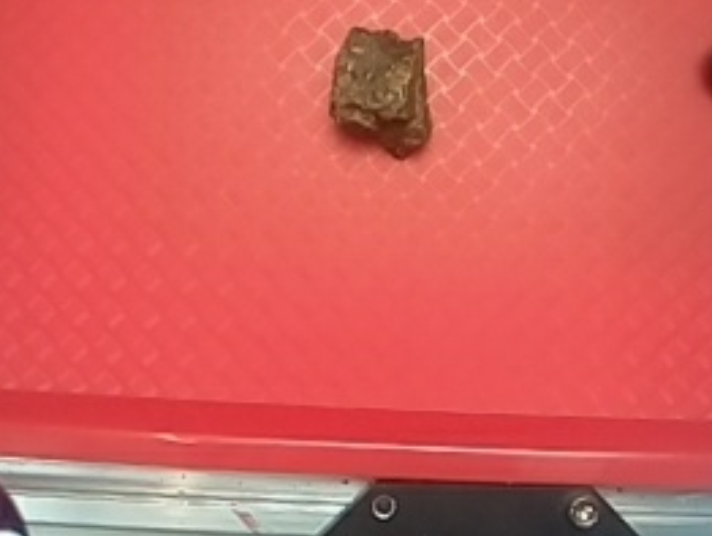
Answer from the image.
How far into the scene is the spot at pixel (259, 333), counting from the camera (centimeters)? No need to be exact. Maybe 25 centimeters.
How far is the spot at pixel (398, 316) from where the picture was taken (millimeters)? Approximately 249 millimeters.
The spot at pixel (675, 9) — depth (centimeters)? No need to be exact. 25 centimeters from the camera.
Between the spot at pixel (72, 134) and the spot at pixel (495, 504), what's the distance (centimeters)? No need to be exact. Approximately 15 centimeters.
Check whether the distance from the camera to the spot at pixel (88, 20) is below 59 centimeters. Yes.
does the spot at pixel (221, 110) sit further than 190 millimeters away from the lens Yes.
